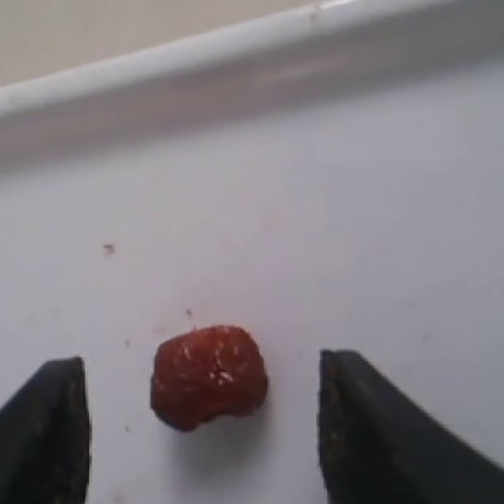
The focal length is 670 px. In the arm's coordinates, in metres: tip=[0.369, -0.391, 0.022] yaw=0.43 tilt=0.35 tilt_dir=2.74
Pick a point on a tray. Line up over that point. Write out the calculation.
Tray: pixel (383, 172)
Where the gripper would land: (215, 380)
Gap right in the picture ≈ 0.031 m
Gap up in the picture ≈ 0.041 m
Picture right, in the arm's axes = (cos(yaw), sin(yaw)) = (cos(0.43), sin(0.43)) = (0.909, 0.417)
Picture up, in the arm's axes = (-sin(yaw), cos(yaw)) = (-0.417, 0.909)
Move = gap right × picture right + gap up × picture up = 0.031 × (0.909, 0.417) + 0.041 × (-0.417, 0.909) = (0.011, 0.050) m
Target = tip + move = (0.369, -0.391) + (0.011, 0.050) = (0.380, -0.341) m
Length of the move = √(0.011² + 0.050²) = 0.051 m
Lined up to begin with (within 0.02 m)? 0.051 ≥ 0.02, so no
